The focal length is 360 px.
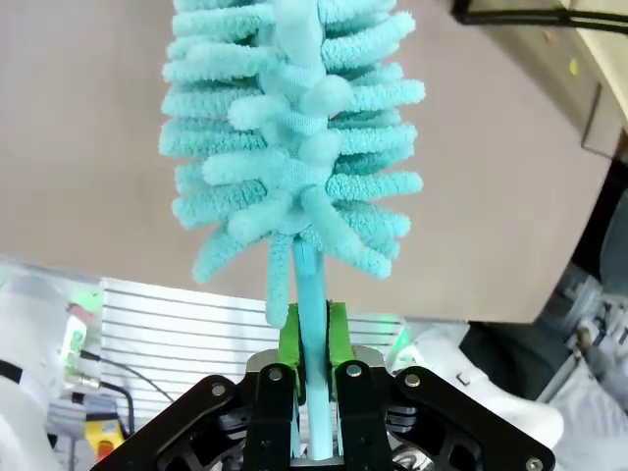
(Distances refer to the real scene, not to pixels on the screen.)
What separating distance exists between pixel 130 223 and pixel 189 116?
0.26 m

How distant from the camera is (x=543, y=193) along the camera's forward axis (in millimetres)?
535

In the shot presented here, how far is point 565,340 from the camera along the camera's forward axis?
1.35m

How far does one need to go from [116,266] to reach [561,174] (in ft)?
2.32

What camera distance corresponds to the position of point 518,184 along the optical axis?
499 millimetres

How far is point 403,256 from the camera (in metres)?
0.47

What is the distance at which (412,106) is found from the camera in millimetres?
374

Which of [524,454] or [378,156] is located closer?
[524,454]

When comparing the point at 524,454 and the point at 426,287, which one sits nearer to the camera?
the point at 524,454

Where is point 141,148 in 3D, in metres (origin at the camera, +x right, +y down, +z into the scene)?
(-0.157, -0.084, 0.292)

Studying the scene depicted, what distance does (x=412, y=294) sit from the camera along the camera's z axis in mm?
507

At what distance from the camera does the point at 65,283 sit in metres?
0.44

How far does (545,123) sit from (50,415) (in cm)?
105.7

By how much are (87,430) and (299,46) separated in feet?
2.40

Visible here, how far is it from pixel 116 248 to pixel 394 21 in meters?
0.33

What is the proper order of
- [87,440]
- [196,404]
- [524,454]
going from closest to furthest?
1. [524,454]
2. [196,404]
3. [87,440]

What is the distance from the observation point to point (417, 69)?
1.166ft

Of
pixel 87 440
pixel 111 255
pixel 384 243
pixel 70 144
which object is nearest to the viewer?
pixel 384 243

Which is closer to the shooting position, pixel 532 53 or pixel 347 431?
pixel 347 431

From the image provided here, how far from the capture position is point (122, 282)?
478 millimetres

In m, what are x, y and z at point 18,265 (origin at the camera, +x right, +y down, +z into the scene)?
(-0.441, 0.036, 0.398)

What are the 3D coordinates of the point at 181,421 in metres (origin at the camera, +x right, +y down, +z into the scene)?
(-0.038, 0.052, 0.088)

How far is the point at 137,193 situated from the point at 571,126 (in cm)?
67.5
